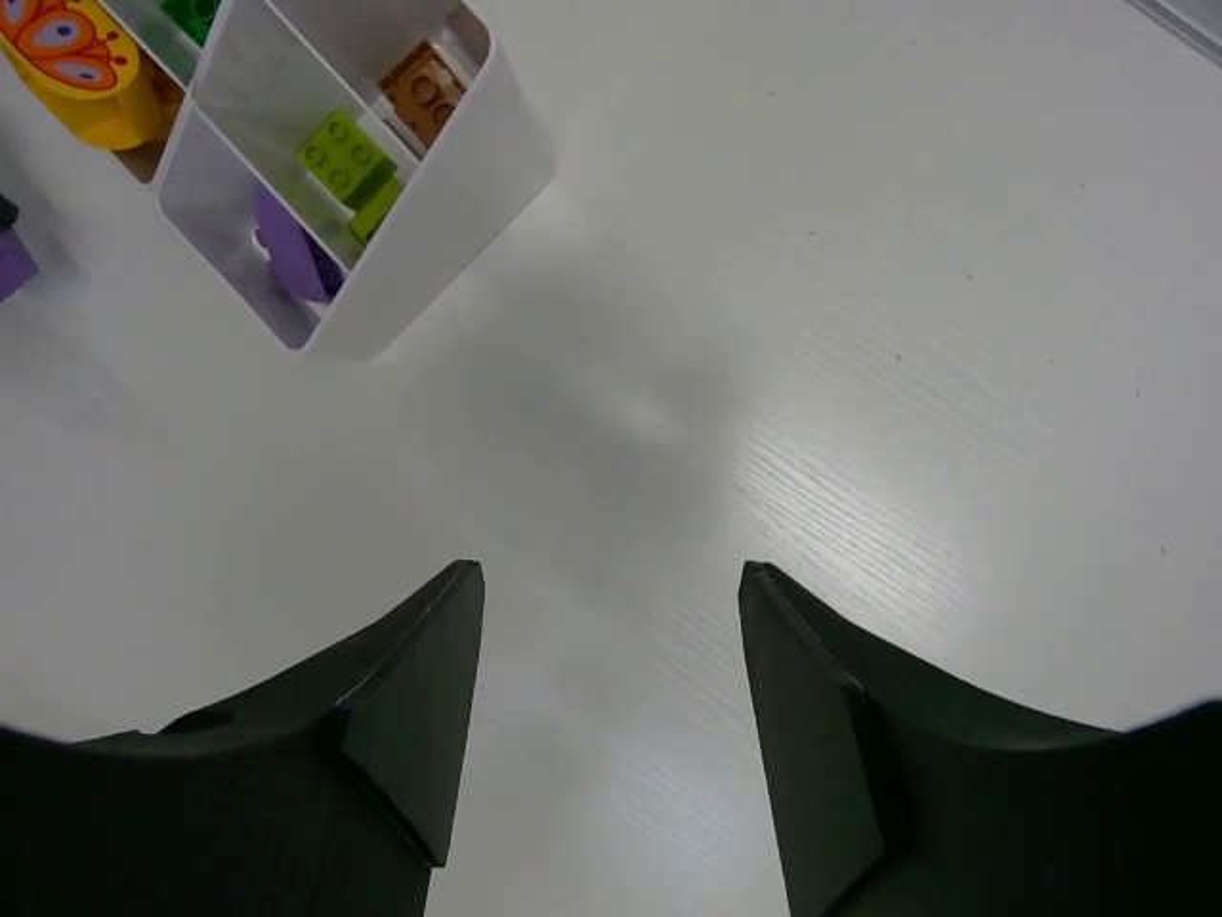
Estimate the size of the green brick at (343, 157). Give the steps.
True span ≈ 3.8 cm
Edge pixels: (317, 131), (377, 191)
Apparent span = sqrt((377 - 317)^2 + (191 - 131)^2) = 85 px
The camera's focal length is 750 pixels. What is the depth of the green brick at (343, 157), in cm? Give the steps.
Depth = focal length * true span / apparent span = 750 * 3.8 / 85 = 33.5 cm
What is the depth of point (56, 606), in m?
0.41
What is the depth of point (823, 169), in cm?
36.1
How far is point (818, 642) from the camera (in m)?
0.10
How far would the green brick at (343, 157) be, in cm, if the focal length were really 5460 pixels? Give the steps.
Depth = focal length * true span / apparent span = 5460 * 3.8 / 85 = 244.1 cm
